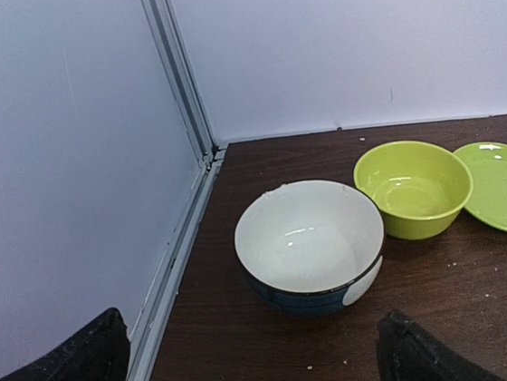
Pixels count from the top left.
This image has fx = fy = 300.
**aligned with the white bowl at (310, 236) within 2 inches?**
no

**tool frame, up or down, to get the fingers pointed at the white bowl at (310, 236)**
down

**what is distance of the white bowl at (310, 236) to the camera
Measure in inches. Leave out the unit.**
10.2

